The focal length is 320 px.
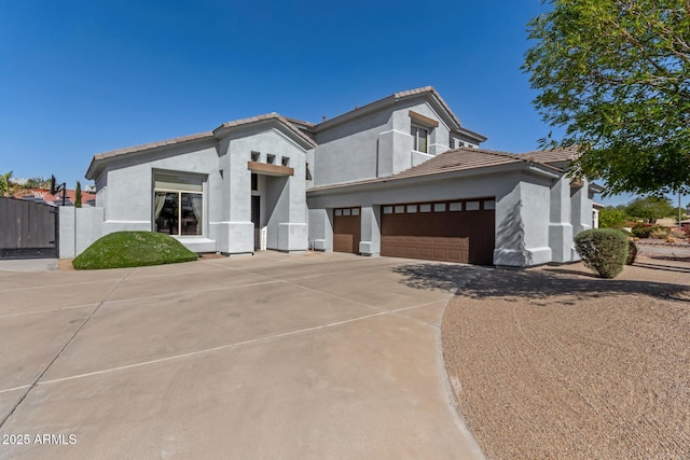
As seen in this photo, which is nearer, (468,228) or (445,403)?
(445,403)

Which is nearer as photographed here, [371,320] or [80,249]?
[371,320]

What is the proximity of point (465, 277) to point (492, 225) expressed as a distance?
136 inches

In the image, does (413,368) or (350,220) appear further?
(350,220)

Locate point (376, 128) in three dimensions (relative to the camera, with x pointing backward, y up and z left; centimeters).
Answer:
(-1739, 548, -172)

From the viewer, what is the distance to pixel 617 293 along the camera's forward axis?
6.18m

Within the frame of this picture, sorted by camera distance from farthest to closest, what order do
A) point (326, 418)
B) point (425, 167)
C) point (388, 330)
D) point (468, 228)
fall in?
point (425, 167), point (468, 228), point (388, 330), point (326, 418)

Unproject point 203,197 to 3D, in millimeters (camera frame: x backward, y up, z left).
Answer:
(-15555, 1563, 6851)

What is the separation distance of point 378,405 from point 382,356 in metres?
1.09

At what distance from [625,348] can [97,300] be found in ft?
29.4

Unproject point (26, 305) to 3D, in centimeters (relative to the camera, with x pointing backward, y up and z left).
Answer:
(-617, -145, 610)

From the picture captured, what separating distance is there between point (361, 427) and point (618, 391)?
8.18 ft

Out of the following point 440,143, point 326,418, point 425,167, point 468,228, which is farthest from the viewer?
point 440,143

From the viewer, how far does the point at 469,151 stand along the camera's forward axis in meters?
15.2

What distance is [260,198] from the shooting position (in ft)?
60.8

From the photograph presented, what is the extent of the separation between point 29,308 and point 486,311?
27.7 ft

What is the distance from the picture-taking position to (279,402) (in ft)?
9.98

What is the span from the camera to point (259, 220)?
1847 cm

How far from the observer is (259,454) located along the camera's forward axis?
7.79 ft

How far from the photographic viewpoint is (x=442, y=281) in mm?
9039

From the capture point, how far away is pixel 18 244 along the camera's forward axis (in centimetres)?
1341

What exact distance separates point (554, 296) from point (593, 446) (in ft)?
16.3

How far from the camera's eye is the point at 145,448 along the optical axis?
2.40m
